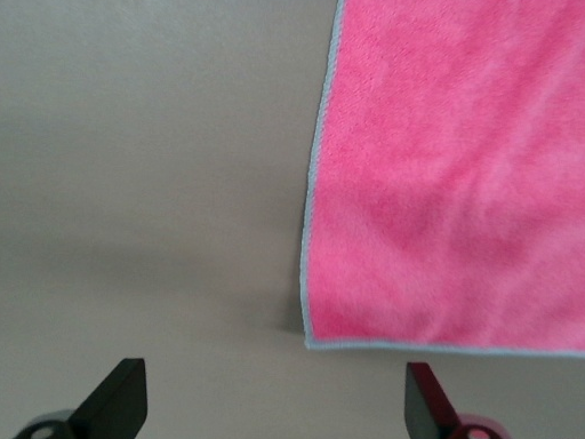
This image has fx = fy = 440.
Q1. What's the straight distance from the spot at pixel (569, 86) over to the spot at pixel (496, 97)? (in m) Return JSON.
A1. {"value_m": 0.046}

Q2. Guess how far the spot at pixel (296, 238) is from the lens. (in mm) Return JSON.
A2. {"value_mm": 288}

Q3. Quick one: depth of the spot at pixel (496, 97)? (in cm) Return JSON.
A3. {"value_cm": 26.2}

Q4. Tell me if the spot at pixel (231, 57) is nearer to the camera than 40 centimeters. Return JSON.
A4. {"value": true}

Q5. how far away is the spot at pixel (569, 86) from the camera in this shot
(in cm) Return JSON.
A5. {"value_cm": 26.0}

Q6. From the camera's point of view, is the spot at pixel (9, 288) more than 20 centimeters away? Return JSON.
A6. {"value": true}

